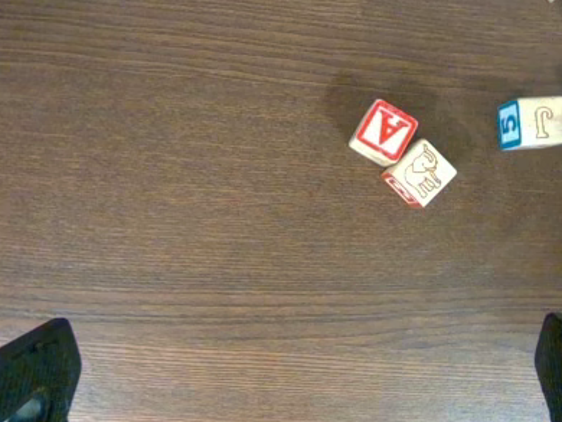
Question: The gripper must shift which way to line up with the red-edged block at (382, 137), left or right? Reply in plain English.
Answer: Easy: right.

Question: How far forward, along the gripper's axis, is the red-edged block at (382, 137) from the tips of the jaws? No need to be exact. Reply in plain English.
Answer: 0.20 m or so.

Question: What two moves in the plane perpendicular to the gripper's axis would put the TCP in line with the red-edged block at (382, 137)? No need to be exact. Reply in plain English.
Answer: Move 0.04 m right and 0.03 m down.

